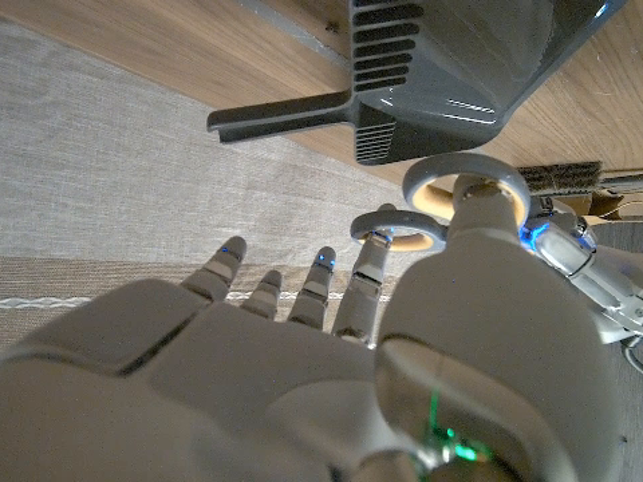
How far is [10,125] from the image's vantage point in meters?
0.40

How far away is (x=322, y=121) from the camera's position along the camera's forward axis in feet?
0.86

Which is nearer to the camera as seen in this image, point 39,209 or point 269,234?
point 39,209

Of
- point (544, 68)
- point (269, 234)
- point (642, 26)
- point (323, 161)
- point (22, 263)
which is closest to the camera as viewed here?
point (642, 26)

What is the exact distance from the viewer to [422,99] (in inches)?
14.14

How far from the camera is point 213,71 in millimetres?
409

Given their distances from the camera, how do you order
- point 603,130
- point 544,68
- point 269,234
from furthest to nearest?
point 269,234 > point 603,130 > point 544,68

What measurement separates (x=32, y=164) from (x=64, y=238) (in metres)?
0.09

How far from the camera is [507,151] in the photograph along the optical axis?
0.46 metres

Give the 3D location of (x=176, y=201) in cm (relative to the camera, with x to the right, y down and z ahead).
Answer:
(-22.7, -5.7, 49.3)

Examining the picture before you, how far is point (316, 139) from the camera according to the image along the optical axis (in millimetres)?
568

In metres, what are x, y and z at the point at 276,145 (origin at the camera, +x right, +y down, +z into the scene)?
(-0.083, -0.168, 0.582)

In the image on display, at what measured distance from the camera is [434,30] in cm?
26.0

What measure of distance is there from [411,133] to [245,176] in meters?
0.30

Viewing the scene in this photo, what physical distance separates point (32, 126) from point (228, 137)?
30.7cm

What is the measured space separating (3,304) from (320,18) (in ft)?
1.58

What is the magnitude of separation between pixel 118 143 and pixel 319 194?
13.31 inches

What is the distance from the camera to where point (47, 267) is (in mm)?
415

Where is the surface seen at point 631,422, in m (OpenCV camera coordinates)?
(1.538, 0.832, 1.329)

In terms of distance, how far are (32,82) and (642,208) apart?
1009mm

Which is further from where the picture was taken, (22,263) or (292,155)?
(292,155)

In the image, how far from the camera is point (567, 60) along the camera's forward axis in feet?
0.88

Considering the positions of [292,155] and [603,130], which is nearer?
[603,130]
